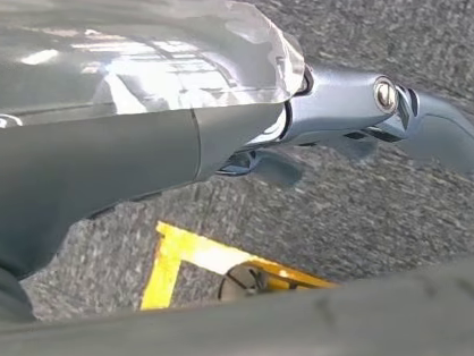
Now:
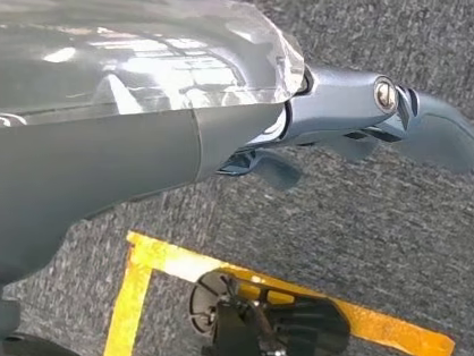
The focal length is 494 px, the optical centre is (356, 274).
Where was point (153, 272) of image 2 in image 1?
[182, 263]
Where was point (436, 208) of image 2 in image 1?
[470, 206]
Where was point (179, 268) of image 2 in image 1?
[208, 260]
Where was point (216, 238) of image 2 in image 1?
[245, 231]
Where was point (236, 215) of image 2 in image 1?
[266, 209]
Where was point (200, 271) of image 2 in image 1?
[229, 264]
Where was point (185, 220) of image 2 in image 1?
[215, 212]
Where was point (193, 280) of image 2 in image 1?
[221, 273]
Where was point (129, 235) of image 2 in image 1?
[159, 225]
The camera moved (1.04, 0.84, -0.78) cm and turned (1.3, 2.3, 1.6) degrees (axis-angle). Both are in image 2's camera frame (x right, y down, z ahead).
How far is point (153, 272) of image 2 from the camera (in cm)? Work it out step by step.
Match in image 1: (182, 263)
Lens distortion: small
Without the rotation = (182, 263) rotated by (-1.3, -2.3, -1.6) degrees = (159, 279)
Parallax in y = 279 − 272 = 7 px, too small to triangulate
Estimated depth ≈ 52.4 cm
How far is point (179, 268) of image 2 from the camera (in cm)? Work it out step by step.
Match in image 1: (208, 260)
Lens distortion: small
Without the rotation = (208, 260) rotated by (-1.3, -2.3, -1.6) degrees = (186, 276)
Parallax in y = 276 − 268 = 8 px, too small to triangulate
Estimated depth ≈ 52.2 cm
